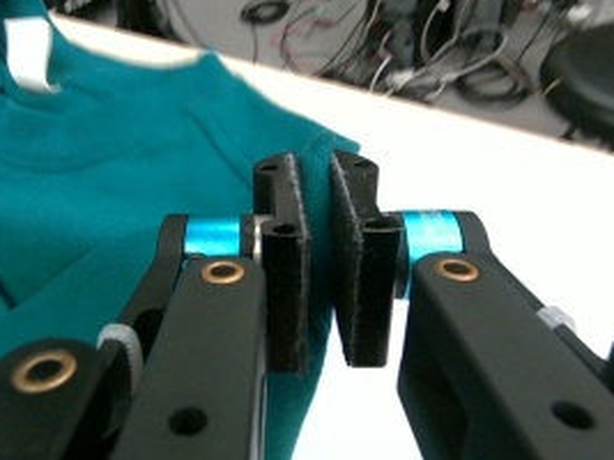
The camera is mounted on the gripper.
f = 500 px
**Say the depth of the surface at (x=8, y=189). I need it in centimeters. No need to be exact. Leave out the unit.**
20

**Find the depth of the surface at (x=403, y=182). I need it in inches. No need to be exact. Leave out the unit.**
13

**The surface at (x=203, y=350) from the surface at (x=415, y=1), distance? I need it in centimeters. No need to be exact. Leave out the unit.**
149

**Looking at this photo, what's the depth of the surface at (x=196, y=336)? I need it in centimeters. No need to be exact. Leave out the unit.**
6

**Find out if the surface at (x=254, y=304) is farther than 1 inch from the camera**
Yes

